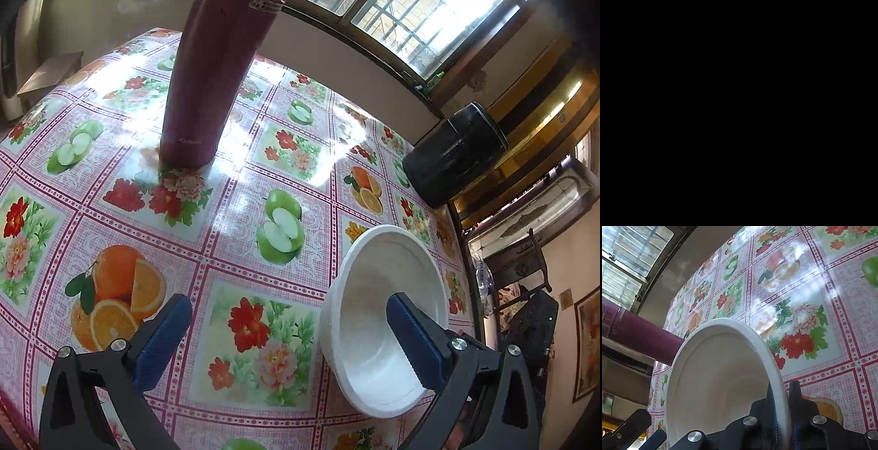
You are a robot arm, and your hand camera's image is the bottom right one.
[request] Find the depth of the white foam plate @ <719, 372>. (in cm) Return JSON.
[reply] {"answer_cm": 16.7}
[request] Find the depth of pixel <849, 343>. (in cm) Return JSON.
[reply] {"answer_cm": 13.0}
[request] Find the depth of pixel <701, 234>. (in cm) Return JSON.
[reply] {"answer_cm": 106.9}
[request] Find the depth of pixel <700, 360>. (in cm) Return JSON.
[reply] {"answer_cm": 17.0}
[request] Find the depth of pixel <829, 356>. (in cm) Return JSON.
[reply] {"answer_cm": 14.0}
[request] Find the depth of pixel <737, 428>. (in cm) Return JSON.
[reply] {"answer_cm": 7.5}
